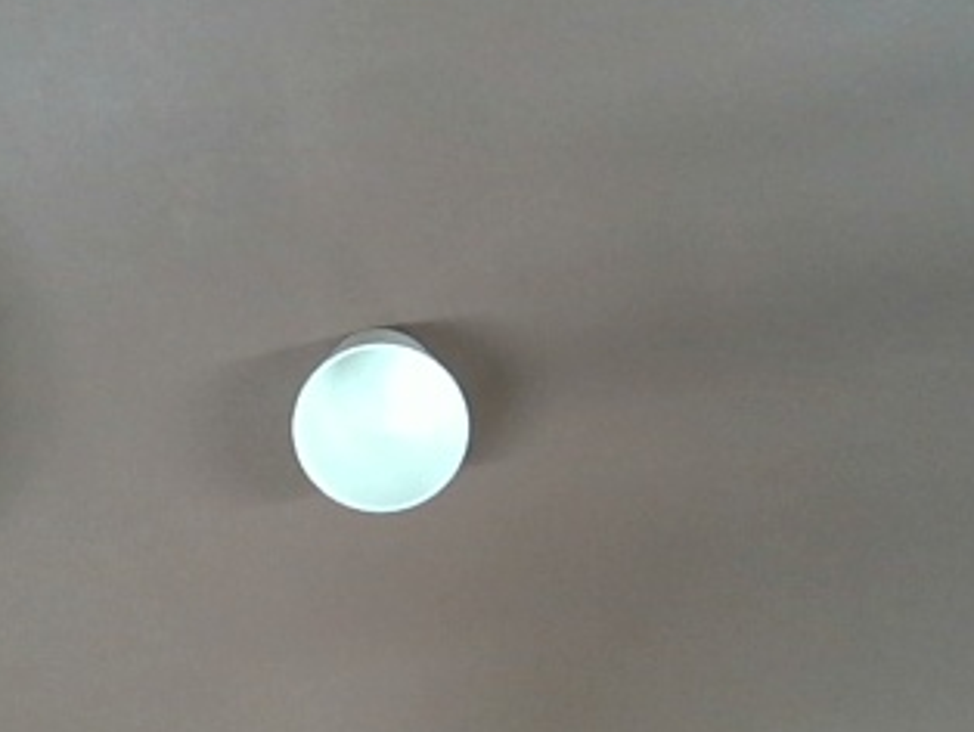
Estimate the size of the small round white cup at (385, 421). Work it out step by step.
True size ≈ 7.5 cm
Opposite edges: (320, 487), (443, 364)
Apparent size = √((443 - 320)² + (487 - 364)²) = 174 px
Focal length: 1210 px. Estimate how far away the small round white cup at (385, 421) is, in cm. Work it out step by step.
Depth = focal length · true size / apparent size = 1210 · 7.5 / 174 = 52.2 cm
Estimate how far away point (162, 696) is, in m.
0.656
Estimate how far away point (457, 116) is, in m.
0.574
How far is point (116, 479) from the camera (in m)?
0.624
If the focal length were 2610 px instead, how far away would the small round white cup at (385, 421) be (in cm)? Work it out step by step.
Depth = focal length · true size / apparent size = 2610 · 7.5 / 174 = 112.5 cm
